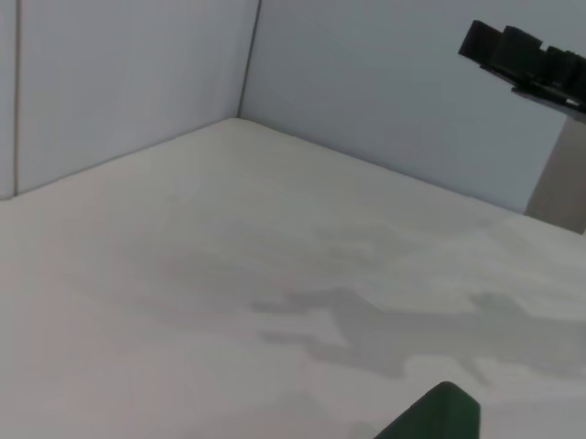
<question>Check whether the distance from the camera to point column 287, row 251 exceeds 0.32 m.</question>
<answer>Yes.</answer>
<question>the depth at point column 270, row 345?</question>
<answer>Roughly 35.0 cm.</answer>
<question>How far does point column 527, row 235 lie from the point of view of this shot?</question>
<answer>Looks like 62.7 cm.</answer>
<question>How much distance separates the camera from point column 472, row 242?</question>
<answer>It's 57.2 cm away.</answer>
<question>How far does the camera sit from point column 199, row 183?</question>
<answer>I'd estimate 54.1 cm.</answer>
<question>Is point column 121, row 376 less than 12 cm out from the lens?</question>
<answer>No.</answer>
